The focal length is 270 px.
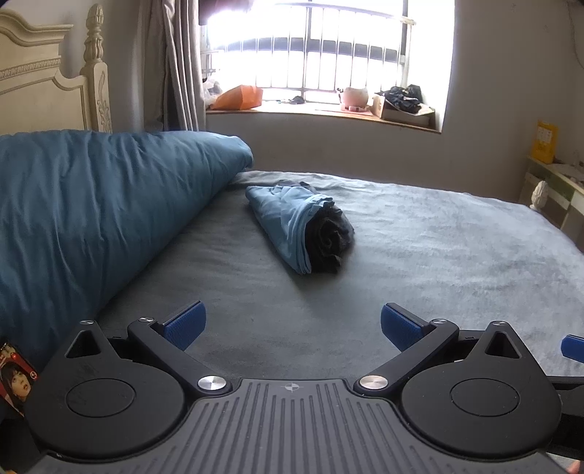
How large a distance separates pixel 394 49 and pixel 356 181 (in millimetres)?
1611

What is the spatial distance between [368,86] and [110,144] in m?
1.92

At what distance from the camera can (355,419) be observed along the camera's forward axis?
0.05 meters

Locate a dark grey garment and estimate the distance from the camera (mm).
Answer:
(329,241), 518 mm

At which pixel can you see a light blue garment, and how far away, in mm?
[277,215], 566 mm

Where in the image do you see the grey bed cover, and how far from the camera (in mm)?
(420,248), 578 mm

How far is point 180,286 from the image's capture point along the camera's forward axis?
1.489 feet

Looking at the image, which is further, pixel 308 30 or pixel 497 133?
pixel 308 30

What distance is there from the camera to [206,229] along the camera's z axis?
61.2cm

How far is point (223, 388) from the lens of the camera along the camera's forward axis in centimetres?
6.1

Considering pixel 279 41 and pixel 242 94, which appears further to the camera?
pixel 279 41

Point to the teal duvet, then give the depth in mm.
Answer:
[102,212], 376 mm

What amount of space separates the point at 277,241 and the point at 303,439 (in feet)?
1.67

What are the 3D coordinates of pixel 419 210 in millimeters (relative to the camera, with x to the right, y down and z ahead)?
(371, -89, 743)

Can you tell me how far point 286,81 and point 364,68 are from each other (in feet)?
2.03

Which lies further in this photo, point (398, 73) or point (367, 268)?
point (398, 73)

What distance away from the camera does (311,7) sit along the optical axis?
58.92 inches

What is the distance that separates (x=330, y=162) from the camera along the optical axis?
4.916 feet

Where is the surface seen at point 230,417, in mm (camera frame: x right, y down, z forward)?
(-14, 39, 50)

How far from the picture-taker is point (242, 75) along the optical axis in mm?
1857

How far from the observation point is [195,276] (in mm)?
477
